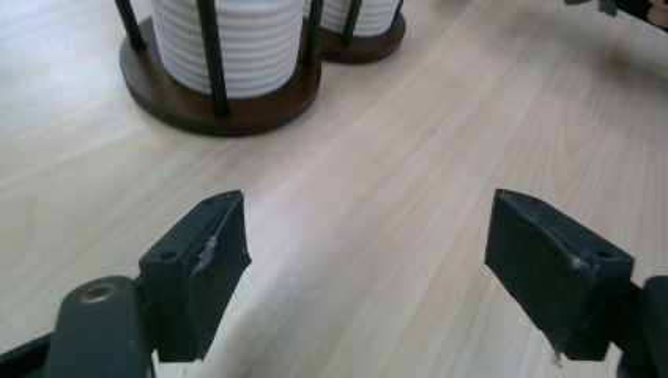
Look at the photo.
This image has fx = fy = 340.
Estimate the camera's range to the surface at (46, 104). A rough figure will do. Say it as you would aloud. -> Six inches
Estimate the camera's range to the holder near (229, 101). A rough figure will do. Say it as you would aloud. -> Seven inches
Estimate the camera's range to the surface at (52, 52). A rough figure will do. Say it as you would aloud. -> Seven inches
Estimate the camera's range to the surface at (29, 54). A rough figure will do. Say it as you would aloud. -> Seven inches
